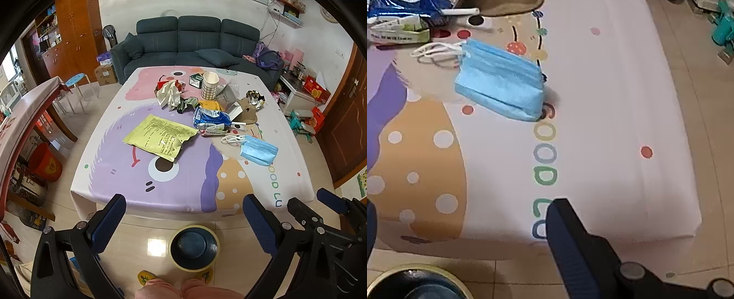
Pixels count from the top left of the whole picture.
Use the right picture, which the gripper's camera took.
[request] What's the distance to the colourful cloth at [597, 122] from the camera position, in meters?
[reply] 0.317 meters.
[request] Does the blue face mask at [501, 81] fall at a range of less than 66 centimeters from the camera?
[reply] Yes.
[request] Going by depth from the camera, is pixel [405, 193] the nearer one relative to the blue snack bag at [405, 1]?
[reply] Yes.
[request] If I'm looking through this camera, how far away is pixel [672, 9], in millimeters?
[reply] 1496 millimeters, roughly.
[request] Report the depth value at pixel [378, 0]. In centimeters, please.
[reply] Close to 29.7 centimeters.
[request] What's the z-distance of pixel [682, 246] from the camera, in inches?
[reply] 11.7 inches or so.
